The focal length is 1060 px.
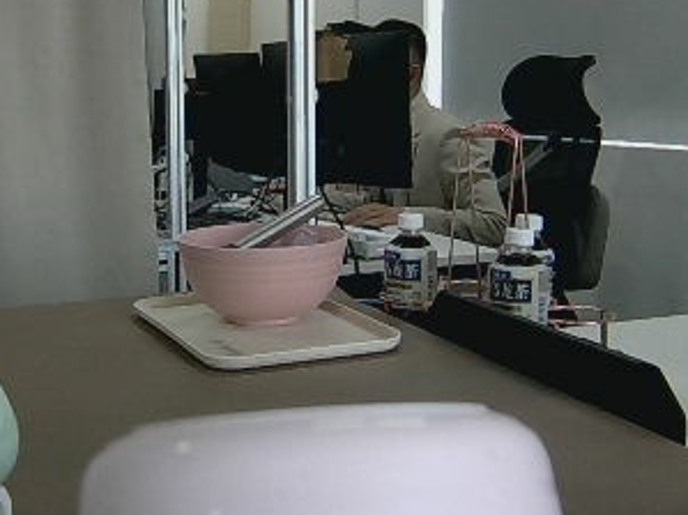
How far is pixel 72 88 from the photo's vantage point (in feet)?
6.116

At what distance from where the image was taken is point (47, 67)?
6.036 feet

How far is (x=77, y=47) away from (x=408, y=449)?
1.858m

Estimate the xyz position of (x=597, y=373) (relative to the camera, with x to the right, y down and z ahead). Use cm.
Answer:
(21.2, 9.7, 93.5)

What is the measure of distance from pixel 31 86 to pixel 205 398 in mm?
1075

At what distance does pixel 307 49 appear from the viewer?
4.606ft

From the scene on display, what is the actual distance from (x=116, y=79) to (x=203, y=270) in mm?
851

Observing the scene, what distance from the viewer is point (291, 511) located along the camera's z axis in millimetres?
103

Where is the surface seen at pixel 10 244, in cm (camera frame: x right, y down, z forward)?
(-59.3, -2.1, 185.1)

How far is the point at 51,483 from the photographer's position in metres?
0.742

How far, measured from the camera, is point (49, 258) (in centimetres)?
188.5

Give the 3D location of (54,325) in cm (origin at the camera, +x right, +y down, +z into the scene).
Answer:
(-33.3, 7.9, 120.5)

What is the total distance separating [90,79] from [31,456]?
3.930 ft

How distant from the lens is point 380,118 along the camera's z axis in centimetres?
217.1

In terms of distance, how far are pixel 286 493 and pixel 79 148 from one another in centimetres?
185.3

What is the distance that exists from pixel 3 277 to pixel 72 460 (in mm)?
1143

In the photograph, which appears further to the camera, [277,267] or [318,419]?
[277,267]

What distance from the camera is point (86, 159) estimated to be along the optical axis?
1.889 m

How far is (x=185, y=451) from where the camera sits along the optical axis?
4.35 inches

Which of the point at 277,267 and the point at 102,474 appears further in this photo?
the point at 277,267
